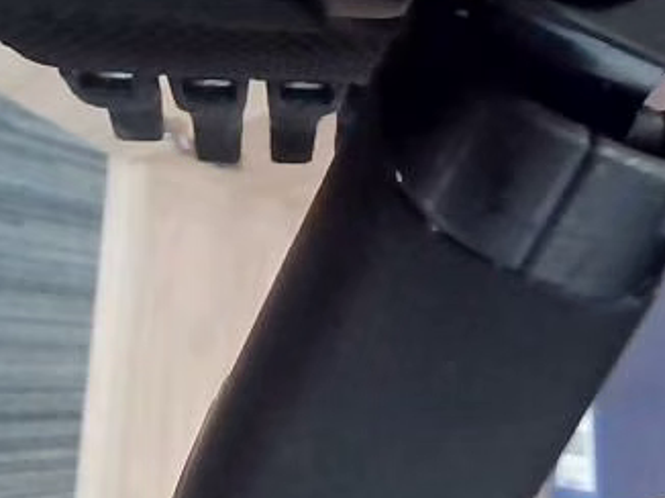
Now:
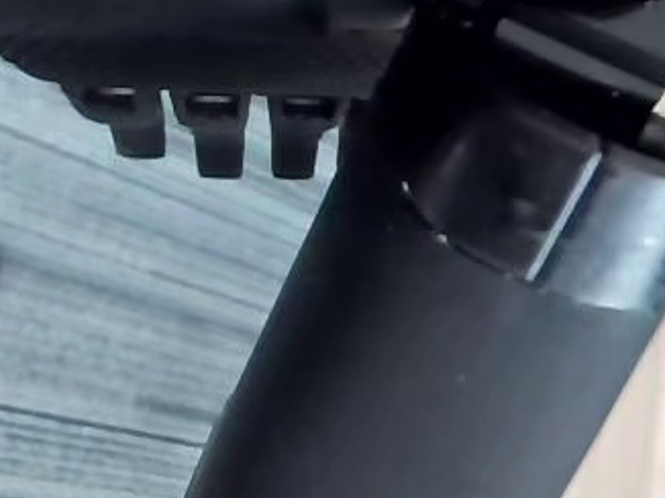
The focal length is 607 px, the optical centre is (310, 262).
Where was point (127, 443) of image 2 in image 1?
out of view
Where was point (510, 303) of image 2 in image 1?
moved
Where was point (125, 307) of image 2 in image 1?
out of view
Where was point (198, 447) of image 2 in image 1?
out of view
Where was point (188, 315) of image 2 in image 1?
out of view
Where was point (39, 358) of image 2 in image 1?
out of view
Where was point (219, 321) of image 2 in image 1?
out of view
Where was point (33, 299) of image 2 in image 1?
out of view
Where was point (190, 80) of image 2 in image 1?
on the gripper
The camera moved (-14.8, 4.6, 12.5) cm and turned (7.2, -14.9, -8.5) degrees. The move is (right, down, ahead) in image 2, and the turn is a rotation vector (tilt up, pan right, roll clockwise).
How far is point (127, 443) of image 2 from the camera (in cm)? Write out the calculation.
Match in image 1: out of view, so can't triangulate
Depth ≈ 46.5 cm
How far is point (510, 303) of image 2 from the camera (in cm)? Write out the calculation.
Match in image 1: it moved, so can't triangulate
Depth ≈ 4.8 cm
